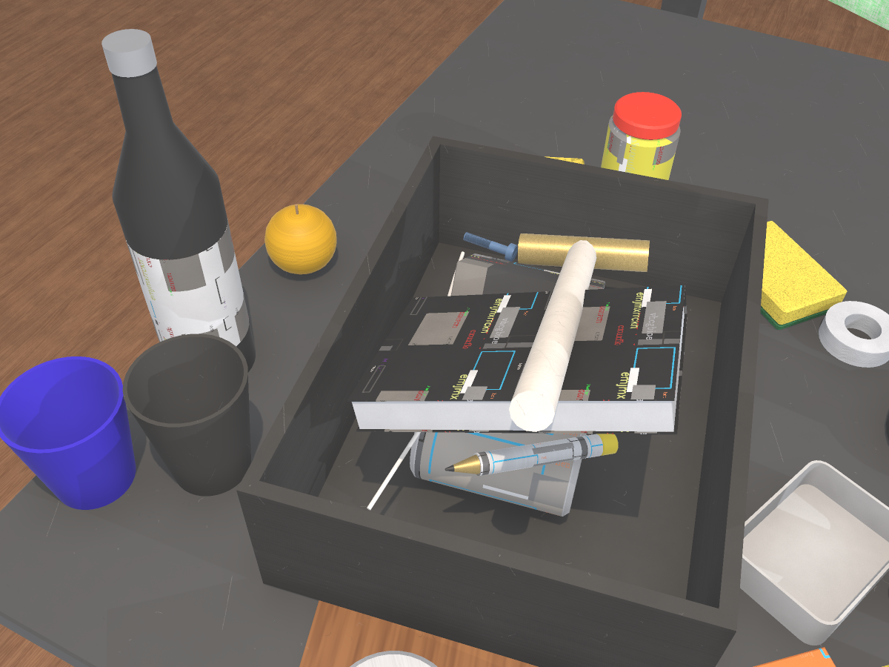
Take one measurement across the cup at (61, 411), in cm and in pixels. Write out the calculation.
Physical span ≈ 11.3 cm
Endpoints: (53, 359), (77, 508)
Span in pixels = √((77 − 53)² + (508 − 359)²) = 151 px
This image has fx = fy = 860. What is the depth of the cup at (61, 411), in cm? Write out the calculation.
Distance = focal length × physical span / span in pixels = 860 × 11.3 / 151 = 64.4 cm
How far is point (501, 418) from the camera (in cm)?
54.3
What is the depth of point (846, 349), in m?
0.76
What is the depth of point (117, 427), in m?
0.61
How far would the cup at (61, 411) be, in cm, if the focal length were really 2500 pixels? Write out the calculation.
Distance = focal length × physical span / span in pixels = 2500 × 11.3 / 151 = 187.1 cm
